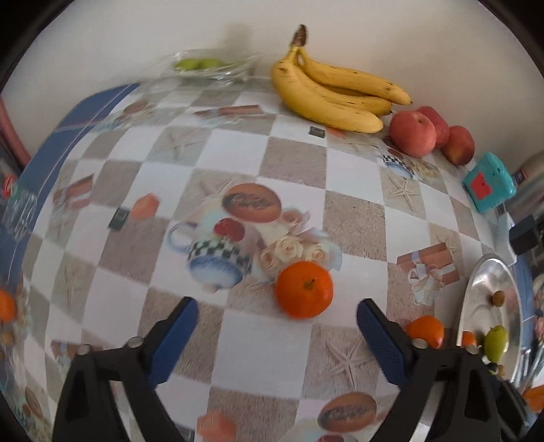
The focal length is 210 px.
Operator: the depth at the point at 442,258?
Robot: Roughly 7.2 inches.
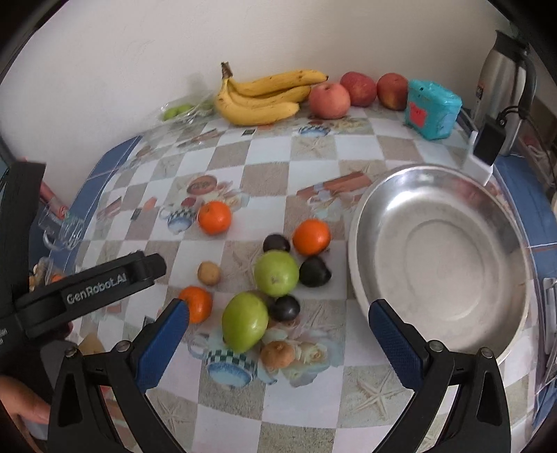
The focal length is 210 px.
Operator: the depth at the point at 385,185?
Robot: Roughly 7.9 inches.
